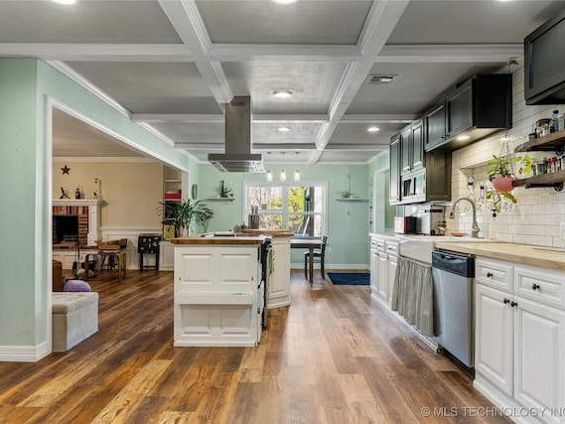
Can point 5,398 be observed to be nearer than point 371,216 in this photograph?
Yes

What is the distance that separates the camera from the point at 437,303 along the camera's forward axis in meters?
3.10

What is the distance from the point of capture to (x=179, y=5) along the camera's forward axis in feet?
7.21

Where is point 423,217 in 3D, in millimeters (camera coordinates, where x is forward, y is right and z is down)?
(5011, 1916, 81)

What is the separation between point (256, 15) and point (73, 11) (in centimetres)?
119

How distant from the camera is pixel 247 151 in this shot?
4.43 meters

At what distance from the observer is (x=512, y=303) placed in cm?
210

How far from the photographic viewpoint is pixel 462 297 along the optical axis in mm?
2665

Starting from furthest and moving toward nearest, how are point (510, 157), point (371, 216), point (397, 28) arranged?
point (371, 216), point (510, 157), point (397, 28)

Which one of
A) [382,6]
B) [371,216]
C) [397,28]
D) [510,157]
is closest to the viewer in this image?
[382,6]

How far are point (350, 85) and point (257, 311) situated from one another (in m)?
2.28

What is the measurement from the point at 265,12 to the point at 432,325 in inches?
108

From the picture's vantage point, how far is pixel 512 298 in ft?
6.90

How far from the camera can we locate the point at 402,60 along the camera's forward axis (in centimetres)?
294

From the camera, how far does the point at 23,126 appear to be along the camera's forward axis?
9.81 feet

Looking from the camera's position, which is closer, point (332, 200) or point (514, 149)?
point (514, 149)

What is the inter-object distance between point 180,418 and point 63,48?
2.81 m

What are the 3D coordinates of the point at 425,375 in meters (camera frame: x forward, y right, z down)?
(2.71, 1.05, 1.20)

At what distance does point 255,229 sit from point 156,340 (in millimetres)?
2113

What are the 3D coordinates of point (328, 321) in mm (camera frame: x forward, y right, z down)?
(4145, 513, 1226)

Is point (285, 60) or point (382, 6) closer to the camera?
point (382, 6)

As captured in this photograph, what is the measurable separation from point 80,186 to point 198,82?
19.2ft

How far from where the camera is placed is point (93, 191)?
8.23 m
